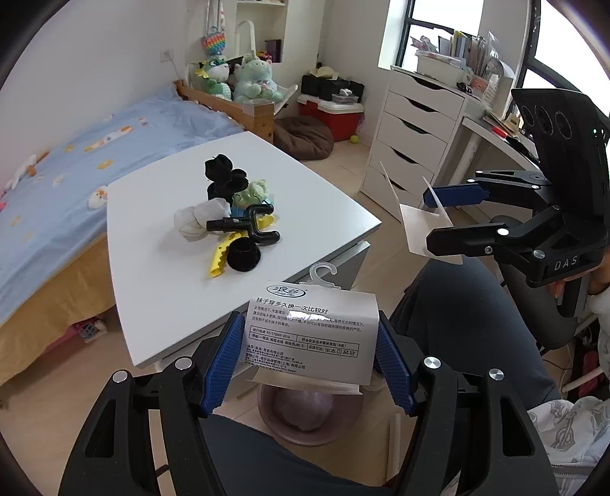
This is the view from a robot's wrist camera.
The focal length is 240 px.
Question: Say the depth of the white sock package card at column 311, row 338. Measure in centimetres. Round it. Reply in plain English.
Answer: In camera coordinates, the white sock package card at column 311, row 338 has a depth of 10 centimetres.

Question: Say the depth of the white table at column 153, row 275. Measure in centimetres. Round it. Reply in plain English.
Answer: In camera coordinates, the white table at column 153, row 275 has a depth of 22 centimetres.

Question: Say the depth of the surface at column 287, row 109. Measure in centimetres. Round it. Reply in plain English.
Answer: In camera coordinates, the surface at column 287, row 109 has a depth of 152 centimetres.

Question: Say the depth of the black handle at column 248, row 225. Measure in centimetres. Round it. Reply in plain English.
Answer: In camera coordinates, the black handle at column 248, row 225 has a depth of 26 centimetres.

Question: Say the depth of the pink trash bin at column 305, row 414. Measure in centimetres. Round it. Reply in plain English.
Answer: In camera coordinates, the pink trash bin at column 305, row 414 has a depth of 50 centimetres.

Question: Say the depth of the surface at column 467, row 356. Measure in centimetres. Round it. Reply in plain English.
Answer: In camera coordinates, the surface at column 467, row 356 has a depth of 20 centimetres.

